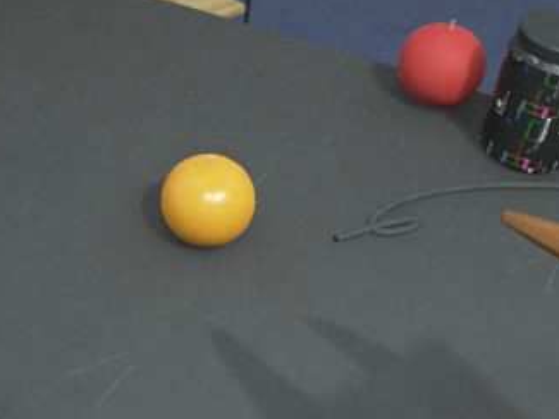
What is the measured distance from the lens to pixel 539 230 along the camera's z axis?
12.03 inches

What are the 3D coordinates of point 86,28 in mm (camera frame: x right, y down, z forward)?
(-203, -191, 862)

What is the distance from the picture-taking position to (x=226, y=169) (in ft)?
2.006

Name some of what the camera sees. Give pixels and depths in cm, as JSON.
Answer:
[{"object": "jar", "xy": [544, 91], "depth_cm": 69.7}]

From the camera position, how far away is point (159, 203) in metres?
0.670

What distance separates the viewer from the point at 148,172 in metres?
0.697

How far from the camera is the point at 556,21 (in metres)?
0.711

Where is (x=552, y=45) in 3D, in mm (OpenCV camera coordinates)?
(217, -132, 679)

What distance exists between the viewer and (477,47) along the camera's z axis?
78.2 centimetres

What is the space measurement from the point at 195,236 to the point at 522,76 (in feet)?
1.003

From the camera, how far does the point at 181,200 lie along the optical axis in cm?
60.0

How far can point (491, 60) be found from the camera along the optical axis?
230.5cm
